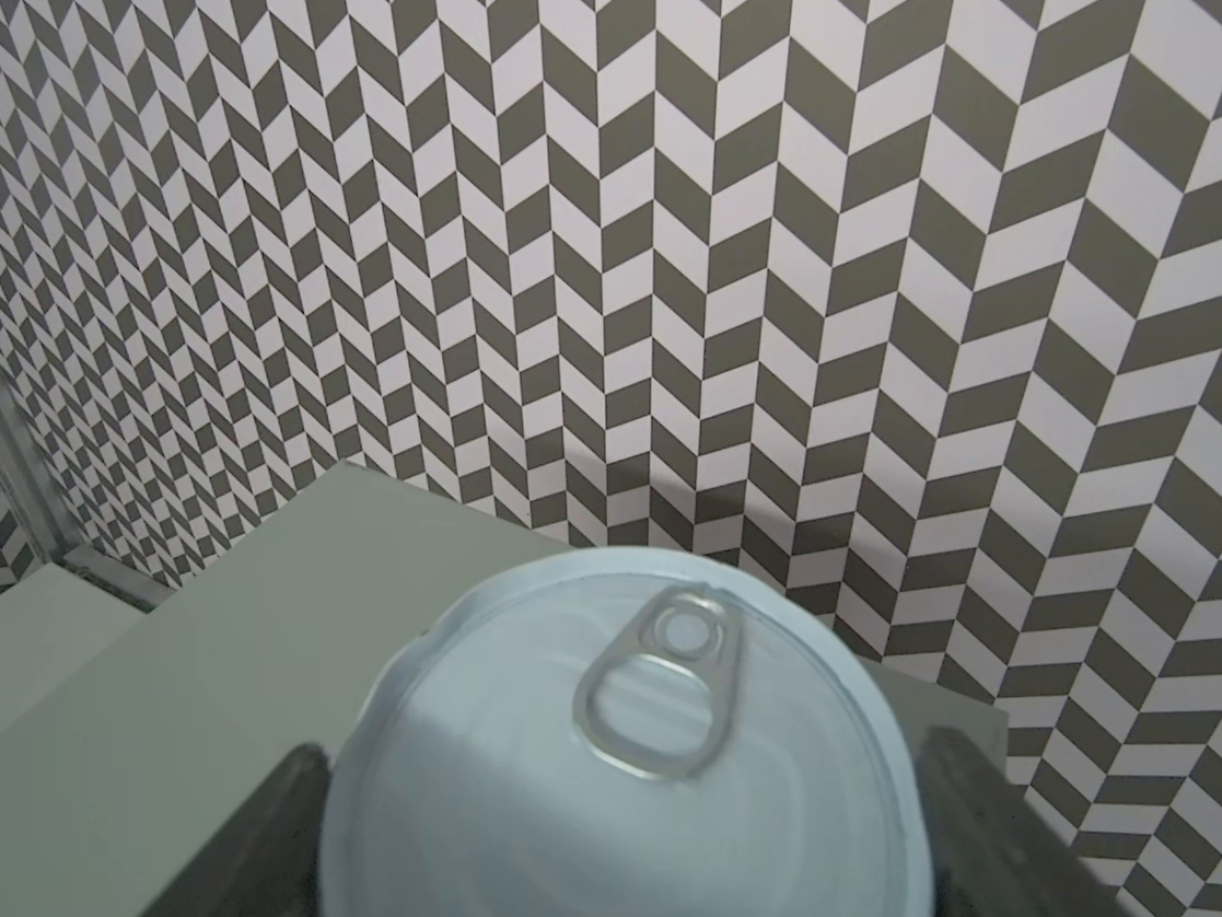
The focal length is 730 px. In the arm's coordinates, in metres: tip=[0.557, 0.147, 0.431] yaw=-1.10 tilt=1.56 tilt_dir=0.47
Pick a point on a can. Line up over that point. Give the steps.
Can: at (626, 805)
Going straight down, the gripper lands at: (579, 783)
Error right in the picture ≈ 0.005 m
Error up in the picture ≈ -0.008 m
Picture right, in the arm's axes = (cos(yaw), sin(yaw)) = (cos(-1.10), sin(-1.10)) = (0.454, -0.891)
Picture up, in the arm's axes = (-sin(yaw), cos(yaw)) = (0.891, 0.454)
Move = error right × picture right + error up × picture up = 0.005 × (0.454, -0.891) + (-0.008) × (0.891, 0.454) = (-0.005, -0.008) m
Target = tip + move = (0.557, 0.147) + (-0.005, -0.008) = (0.552, 0.139) m
Distance to move = √((-0.005)² + (-0.008)²) = 0.009 m
Lined up to begin with (within 0.02 m)? 0.009 < 0.02, so yes
